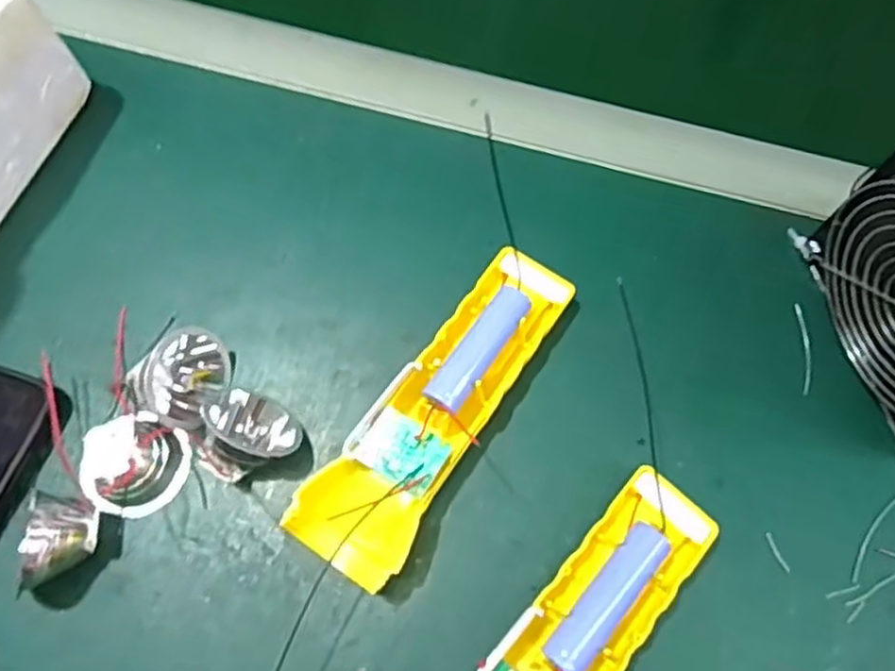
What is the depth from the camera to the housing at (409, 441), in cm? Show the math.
Edge pixels: (531, 257), (327, 561)
Real span across the view ≈ 17.0 cm
Span in pixels = sqrt((531 - 327)^2 + (561 - 257)^2) = 366 px
Focal length ≈ 710 px
Distance from the camera = focal length * real span / span in pixels = 710 * 17.0 / 366 = 33.0 cm
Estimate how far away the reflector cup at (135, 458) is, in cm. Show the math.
Edge pixels: (78, 465), (190, 465)
Real span across the view ≈ 4.9 cm
Span in pixels = 190 - 78 = 112 px
Distance from the camera = focal length * real span / span in pixels = 710 * 4.9 / 112 = 31.1 cm
